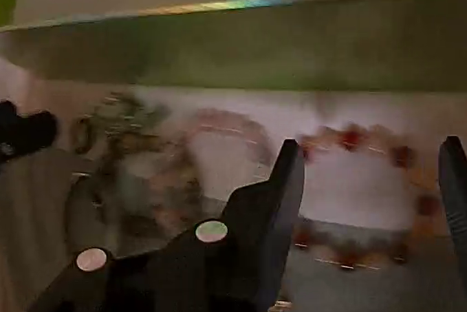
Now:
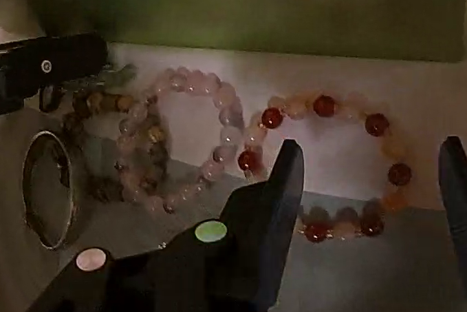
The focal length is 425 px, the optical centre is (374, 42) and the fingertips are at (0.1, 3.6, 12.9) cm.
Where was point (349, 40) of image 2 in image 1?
[370, 76]
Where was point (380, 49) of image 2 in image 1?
[402, 85]
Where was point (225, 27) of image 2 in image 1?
[249, 68]
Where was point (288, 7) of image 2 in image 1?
[308, 48]
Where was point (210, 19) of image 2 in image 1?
[234, 61]
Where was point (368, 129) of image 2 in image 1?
[394, 162]
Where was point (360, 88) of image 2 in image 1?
[384, 121]
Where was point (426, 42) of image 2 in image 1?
[444, 72]
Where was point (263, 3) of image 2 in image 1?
[284, 44]
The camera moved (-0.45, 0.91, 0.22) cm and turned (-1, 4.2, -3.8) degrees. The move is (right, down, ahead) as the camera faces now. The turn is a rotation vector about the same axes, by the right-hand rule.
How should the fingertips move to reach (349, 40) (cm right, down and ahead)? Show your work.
Match in image 1: (370, 76)
Lens distortion: small
Corrected for the turn = (370, 76) rotated by (1, -4.2, 3.8) degrees = (337, 67)
Shift in y = 67 - 40 = 27 px
Pixels from centre = 67 - 42 = 25 px
Depth = (focal length * move down - pixels from centre * move ahead) / shift = (425 * 0.91 - 25 * 0.22) / 27 = (386.75 - 5.5) / 27 = 381.25 / 27 = 14.1 cm
Right of the camera = (x - centre x) * depth / focal length = (349 - 374) * 14.1 / 425 = -0.8 cm
Down from the camera = (y - centre y) * depth / focal length = (40 - 42) * 14.1 / 425 = -0.1 cm
Offset = (right, down, depth) - fingertips = (-0.8, -0.1, 14.1) - (0.1, 3.6, 12.9) = (-0.9, -3.7, 1.2) cm
Would the fingertips close on that exact spot? no
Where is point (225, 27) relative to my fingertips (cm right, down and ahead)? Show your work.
Match in image 1: (249, 68)
Lens distortion: too large to triangulate
Estimated depth ≈ 14.1 cm
Right of the camera ≈ -5.2 cm
Down from the camera ≈ -0.5 cm
Offset = (right, down, depth) - fingertips = (-5.2, -0.5, 14.1) - (0.1, 3.6, 12.9) = (-5.3, -4.1, 1.2) cm
Would the fingertips close on that exact spot? no
